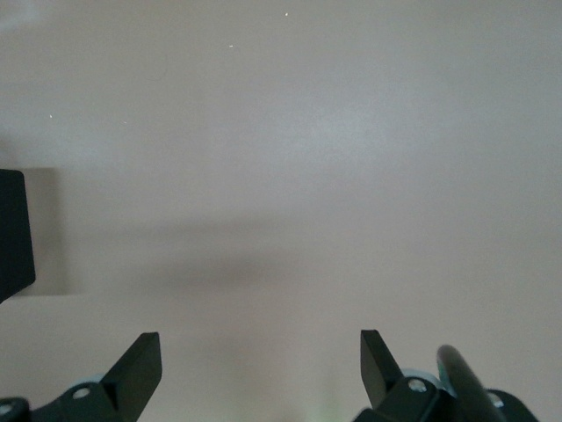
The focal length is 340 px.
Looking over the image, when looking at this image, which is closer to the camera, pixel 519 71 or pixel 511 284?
pixel 519 71

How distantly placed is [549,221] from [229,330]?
0.655 meters

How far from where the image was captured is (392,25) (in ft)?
1.992

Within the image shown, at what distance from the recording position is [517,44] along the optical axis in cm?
60.9

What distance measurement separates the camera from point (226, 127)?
63.1 centimetres

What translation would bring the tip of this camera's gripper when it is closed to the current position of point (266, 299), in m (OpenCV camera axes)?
(-0.022, 0.111, 0.503)

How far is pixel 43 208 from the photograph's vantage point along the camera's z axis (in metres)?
0.650

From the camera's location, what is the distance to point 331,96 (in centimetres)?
62.3

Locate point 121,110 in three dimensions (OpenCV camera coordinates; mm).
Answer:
(-301, -190, 628)

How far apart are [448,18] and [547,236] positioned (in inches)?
17.71

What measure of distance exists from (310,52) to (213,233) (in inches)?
14.95

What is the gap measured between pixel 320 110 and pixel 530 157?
407 mm

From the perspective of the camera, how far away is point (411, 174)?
638 mm

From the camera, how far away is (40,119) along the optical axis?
631 millimetres

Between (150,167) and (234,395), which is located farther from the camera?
(234,395)

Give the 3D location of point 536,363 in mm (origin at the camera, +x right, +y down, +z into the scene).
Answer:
(510, 305, 679)

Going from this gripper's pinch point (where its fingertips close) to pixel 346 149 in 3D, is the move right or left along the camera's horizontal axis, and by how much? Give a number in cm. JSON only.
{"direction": "right", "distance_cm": 12.8}

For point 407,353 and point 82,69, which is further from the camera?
point 407,353

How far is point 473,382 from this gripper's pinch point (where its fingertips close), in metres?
0.148

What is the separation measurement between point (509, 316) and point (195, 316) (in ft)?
2.047

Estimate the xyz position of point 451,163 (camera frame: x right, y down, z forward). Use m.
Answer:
(0.317, -0.093, 0.635)

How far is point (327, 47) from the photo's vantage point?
61.3cm

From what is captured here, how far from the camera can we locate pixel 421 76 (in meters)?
0.617

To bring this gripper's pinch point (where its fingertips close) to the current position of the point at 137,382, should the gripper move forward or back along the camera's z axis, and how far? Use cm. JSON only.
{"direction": "back", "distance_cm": 3.9}

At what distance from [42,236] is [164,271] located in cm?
24.7
